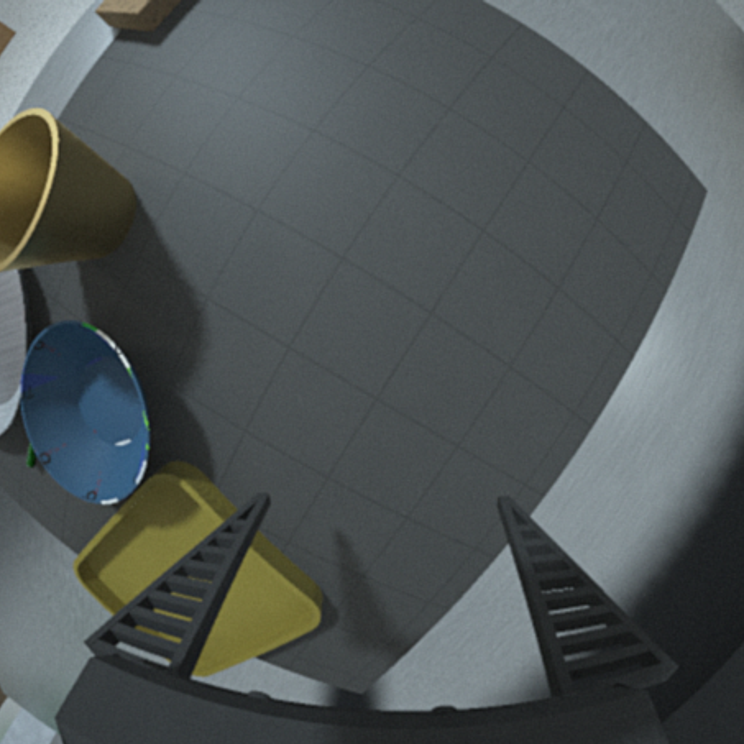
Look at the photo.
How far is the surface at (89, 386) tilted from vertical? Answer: about 90°
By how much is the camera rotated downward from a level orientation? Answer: about 80°
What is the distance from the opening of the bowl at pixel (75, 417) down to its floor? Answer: about 3.2cm
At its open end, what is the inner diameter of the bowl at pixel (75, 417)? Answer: about 9.6cm
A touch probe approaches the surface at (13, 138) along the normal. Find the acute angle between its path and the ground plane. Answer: about 8°
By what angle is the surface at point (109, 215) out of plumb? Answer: about 8°
